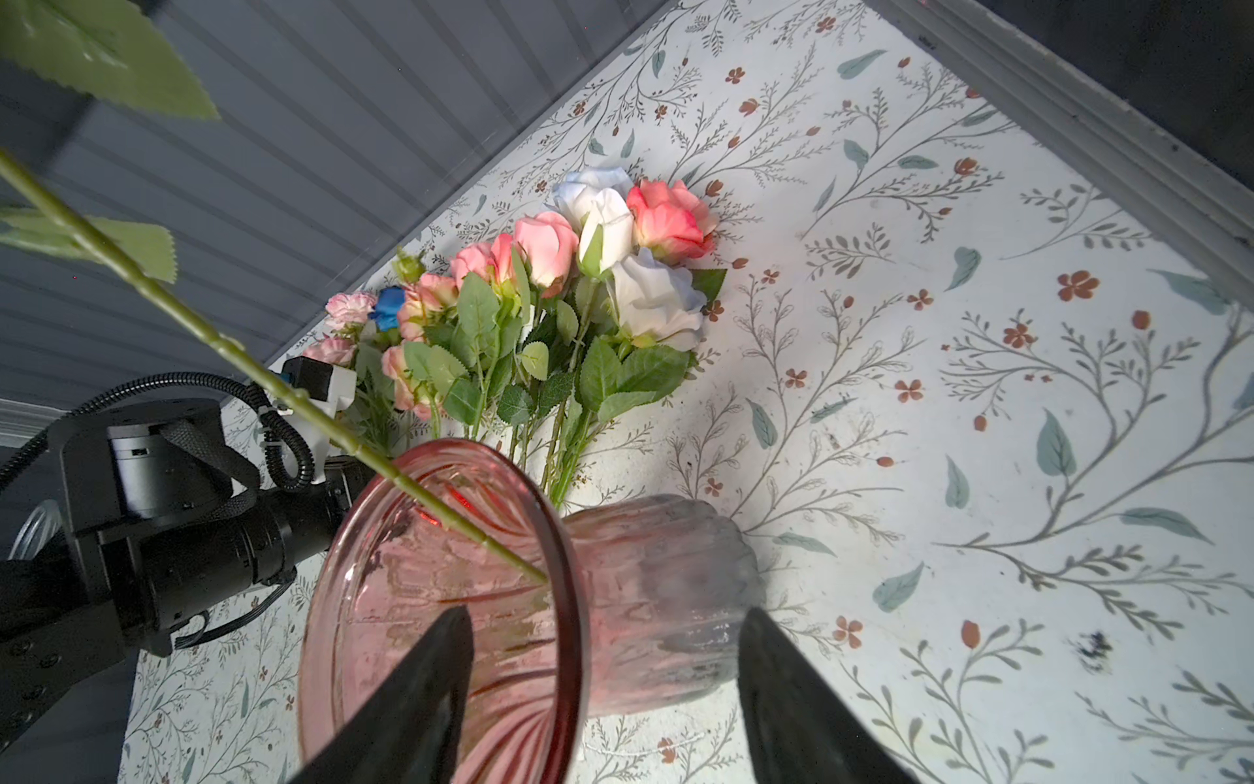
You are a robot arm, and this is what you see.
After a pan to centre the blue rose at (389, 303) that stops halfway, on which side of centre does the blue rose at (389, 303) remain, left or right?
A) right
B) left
B
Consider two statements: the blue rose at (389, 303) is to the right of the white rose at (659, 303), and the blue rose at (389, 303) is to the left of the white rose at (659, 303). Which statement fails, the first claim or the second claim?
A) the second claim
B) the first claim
B
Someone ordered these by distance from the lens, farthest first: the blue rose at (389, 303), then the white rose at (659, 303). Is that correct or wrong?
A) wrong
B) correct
B
